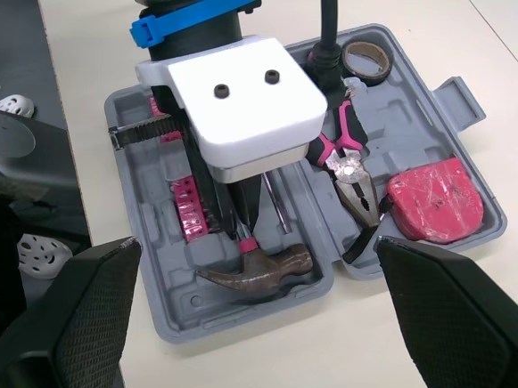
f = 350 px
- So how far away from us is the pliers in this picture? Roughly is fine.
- 252mm
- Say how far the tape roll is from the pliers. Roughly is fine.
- 109mm
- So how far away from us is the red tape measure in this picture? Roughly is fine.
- 238mm
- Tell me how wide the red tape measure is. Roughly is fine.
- 60mm
